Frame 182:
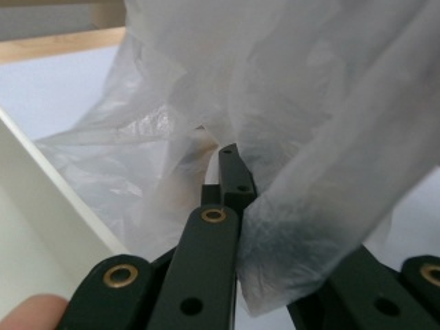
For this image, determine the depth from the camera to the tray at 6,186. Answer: 19.4 centimeters
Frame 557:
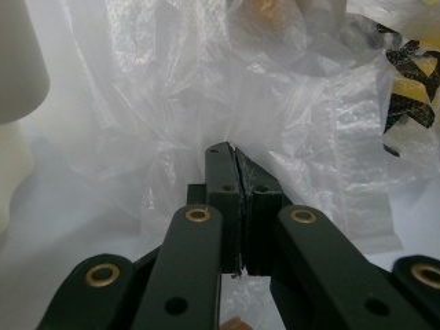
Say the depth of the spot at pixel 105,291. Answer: 4.9 centimeters
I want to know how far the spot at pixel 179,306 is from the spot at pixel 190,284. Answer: 0.4 centimeters
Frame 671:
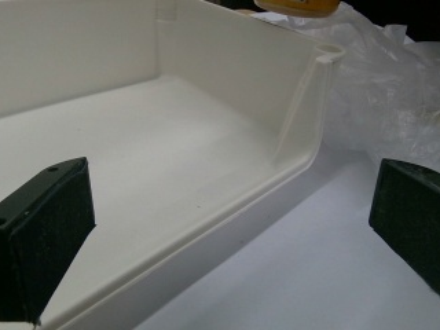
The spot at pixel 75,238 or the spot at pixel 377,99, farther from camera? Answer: The spot at pixel 377,99
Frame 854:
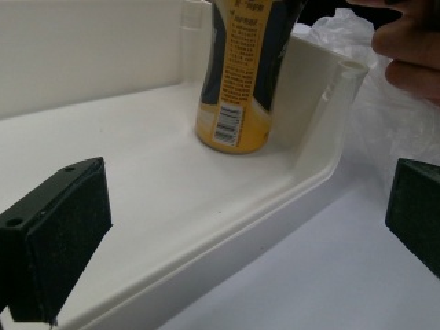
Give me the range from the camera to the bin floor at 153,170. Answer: 20.9 centimeters
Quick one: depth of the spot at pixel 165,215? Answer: 18.1 centimeters
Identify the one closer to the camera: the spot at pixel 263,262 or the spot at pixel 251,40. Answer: The spot at pixel 263,262
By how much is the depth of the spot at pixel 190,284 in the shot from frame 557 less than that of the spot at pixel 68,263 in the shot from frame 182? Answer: 11.1 centimeters
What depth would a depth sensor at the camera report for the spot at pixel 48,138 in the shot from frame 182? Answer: 25.8 centimeters
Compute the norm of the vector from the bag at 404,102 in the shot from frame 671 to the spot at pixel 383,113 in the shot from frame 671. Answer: 2.0 centimeters
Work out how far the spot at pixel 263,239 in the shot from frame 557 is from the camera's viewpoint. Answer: 8.0 centimeters
